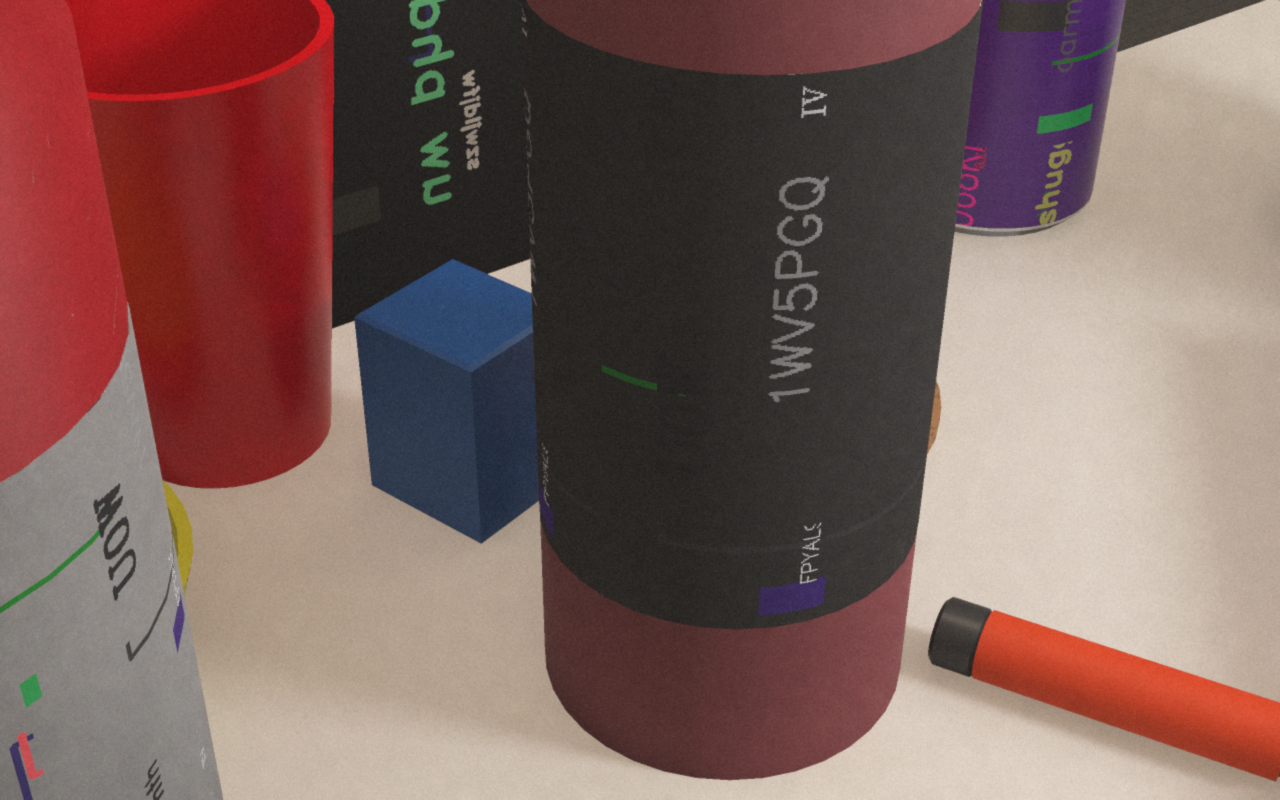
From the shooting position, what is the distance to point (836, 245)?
278 mm

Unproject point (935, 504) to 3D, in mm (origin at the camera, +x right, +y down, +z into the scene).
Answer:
(70, 25, 417)

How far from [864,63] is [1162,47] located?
412 mm

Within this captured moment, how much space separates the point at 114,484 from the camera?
196 millimetres

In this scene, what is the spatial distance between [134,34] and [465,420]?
0.12 metres

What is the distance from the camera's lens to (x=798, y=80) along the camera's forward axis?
26.0 cm

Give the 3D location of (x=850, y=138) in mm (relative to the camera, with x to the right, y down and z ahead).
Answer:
(32, -40, 268)

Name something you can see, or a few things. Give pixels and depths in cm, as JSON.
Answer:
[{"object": "cup", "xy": [221, 221], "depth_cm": 37.3}]

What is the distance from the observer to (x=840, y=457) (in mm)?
304

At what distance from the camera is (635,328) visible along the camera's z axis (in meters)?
0.29

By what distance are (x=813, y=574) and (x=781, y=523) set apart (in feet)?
0.05

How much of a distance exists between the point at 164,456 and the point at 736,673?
0.16 meters

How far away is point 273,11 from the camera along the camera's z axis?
406 mm

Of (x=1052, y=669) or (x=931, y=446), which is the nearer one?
(x=1052, y=669)

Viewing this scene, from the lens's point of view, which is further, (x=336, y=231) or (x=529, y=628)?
(x=336, y=231)

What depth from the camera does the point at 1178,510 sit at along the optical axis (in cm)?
41.5

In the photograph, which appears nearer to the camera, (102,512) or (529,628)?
(102,512)

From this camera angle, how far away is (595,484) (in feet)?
1.04
